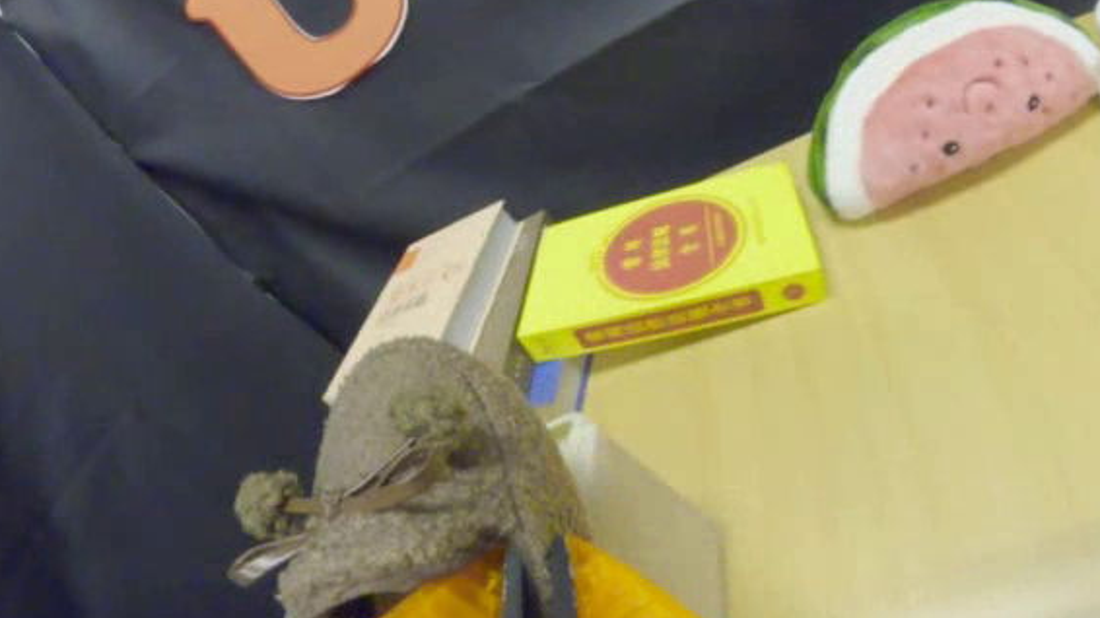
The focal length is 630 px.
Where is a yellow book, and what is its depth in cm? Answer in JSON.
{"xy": [688, 259], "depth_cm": 51.9}
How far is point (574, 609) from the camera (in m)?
0.10
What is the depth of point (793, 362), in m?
0.43
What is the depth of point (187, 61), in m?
0.80
